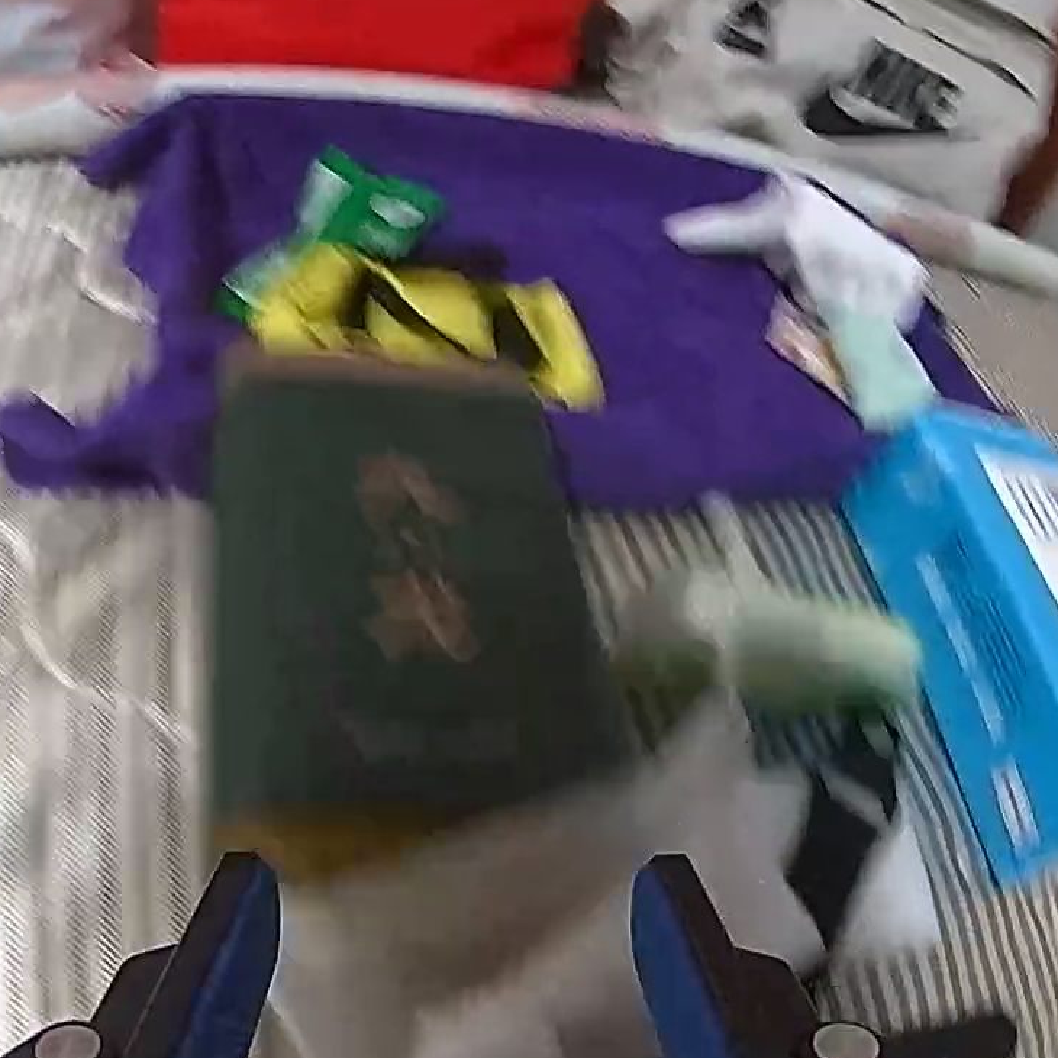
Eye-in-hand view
How far should the jaws open to grab the dark green box at x=399, y=597?
Close to 75 mm.
Please tell me whether the dark green box at x=399, y=597 or the pale green pack at x=803, y=648 is farther from the camera.
That's the pale green pack.
